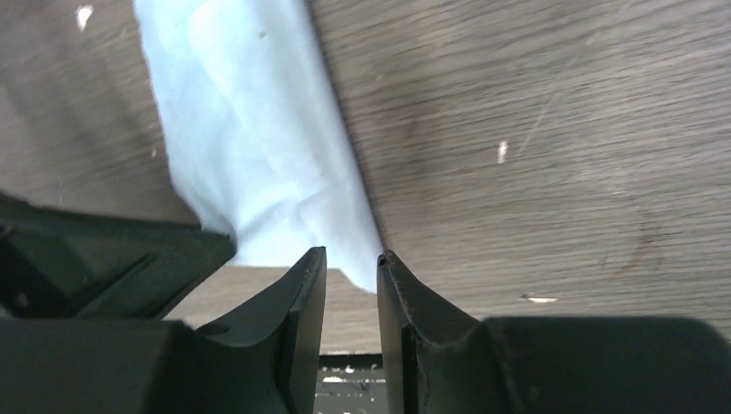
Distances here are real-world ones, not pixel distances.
Can you measure the point at (459, 267) to the point at (366, 70)? Reply in plain English. The vector from the point at (459, 267) to the point at (366, 70) has a length of 4 inches.
Could you estimate how far the point at (239, 335) is from the camera? Reply in plain English. By my estimate, the point at (239, 335) is 3 inches from the camera.
How far from the camera would you say the point at (459, 267) is? Reply in plain English. In camera coordinates, the point at (459, 267) has a depth of 7 inches.
For this image, determine the depth of the point at (156, 310). Reply in plain English. The scene depth at the point at (156, 310) is 7 inches.
Please report how much more distance separates the camera from the point at (82, 195) than from the point at (606, 129). Reply in plain English. The depth of the point at (82, 195) exceeds that of the point at (606, 129) by 3 inches.
Q: distance between the point at (156, 310) and the point at (239, 335)? Reply in plain English. A string stretched from the point at (156, 310) to the point at (239, 335) would measure 5 inches.
Estimate depth: the point at (267, 156). Reply in plain English. The point at (267, 156) appears at a camera distance of 7 inches.
